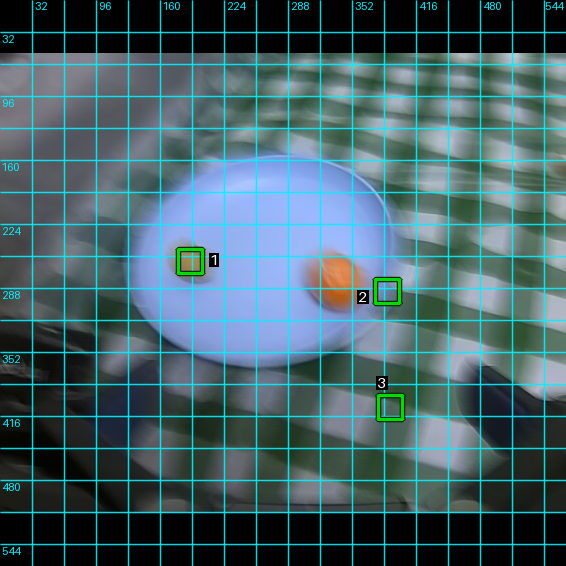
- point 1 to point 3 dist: 173 millimeters
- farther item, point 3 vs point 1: point 1
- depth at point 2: 318 millimeters
